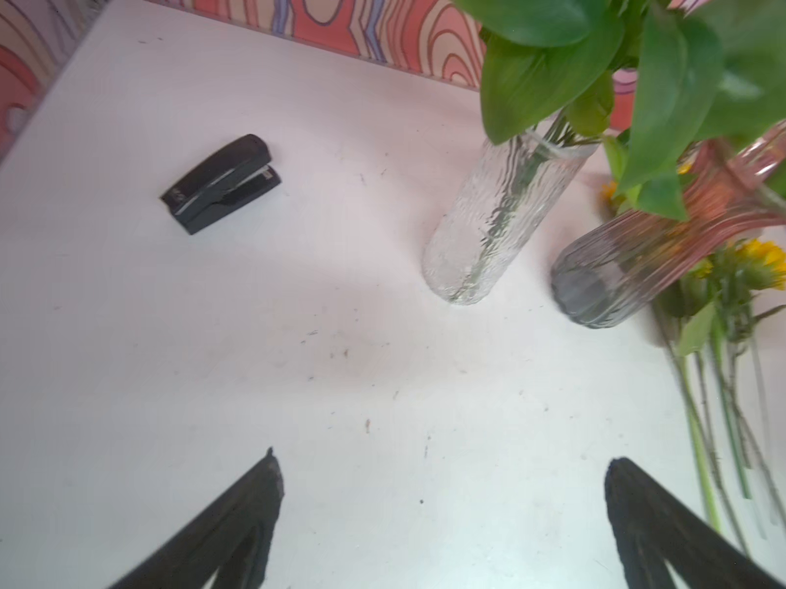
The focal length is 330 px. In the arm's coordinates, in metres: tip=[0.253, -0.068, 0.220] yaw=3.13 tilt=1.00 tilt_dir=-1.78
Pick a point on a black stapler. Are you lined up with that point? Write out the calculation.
Black stapler: pixel (235, 176)
Where the gripper would land if it went straight down: (366, 479)
Error right in the picture: about -0.149 m
Error up in the picture: about 0.230 m
Picture right, in the arm's axes = (cos(yaw), sin(yaw)) = (cos(3.13), sin(3.13)) = (-1.000, 0.012)
Picture up, in the arm's axes = (-sin(yaw), cos(yaw)) = (-0.012, -1.000)
Move = error right * picture right + error up * picture up = -0.149 * (-1.000, 0.012) + 0.230 * (-0.012, -1.000) = (0.146, -0.232) m
New position = tip + move = (0.253, -0.068) + (0.146, -0.232) = (0.399, -0.300) m
Distance to move = sqrt(0.146^2 + (-0.232)^2) = 0.274 m
Lined up (within 0.02 m)? 0.274 >= 0.02, so no
